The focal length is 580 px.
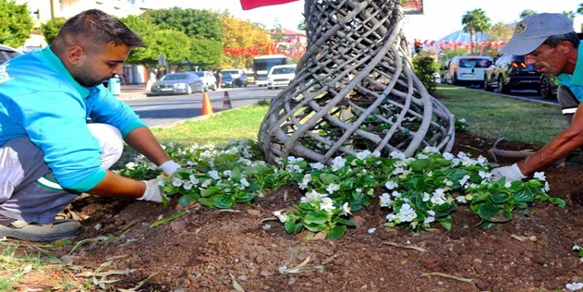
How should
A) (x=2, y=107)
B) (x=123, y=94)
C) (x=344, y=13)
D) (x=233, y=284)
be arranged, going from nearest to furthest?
(x=233, y=284), (x=2, y=107), (x=344, y=13), (x=123, y=94)

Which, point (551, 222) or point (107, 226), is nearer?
point (551, 222)

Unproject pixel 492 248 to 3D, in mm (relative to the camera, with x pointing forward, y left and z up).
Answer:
(2360, -841, -427)

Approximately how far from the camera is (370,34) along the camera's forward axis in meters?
3.48

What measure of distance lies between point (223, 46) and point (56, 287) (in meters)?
68.8

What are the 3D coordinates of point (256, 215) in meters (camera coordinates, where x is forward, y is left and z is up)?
(2.78, 0.17, -0.33)

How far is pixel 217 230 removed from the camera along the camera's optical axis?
8.69 feet

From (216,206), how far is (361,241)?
2.50ft

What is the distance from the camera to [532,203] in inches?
104

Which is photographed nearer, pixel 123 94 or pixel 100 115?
pixel 100 115

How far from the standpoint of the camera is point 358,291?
7.25 ft

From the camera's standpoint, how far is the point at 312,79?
11.5ft

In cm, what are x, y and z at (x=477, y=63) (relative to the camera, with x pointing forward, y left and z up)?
(2577, -849, 378)

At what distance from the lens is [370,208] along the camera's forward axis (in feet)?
9.19

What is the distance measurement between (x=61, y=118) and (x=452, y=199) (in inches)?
71.7

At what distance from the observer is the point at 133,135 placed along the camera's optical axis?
364 cm

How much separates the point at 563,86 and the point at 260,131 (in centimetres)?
202

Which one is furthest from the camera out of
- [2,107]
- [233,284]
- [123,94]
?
[123,94]

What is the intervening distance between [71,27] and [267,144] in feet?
4.13

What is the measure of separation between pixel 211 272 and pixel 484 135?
440 centimetres

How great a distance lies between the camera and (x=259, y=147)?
4.13 m

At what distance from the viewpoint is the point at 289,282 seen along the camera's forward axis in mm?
2313
